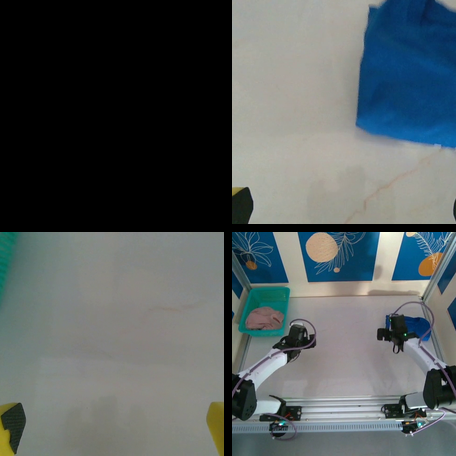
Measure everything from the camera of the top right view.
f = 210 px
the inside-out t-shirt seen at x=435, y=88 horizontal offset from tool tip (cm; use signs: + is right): +8
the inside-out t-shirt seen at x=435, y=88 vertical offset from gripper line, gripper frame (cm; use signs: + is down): -2
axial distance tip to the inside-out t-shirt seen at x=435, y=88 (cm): 12
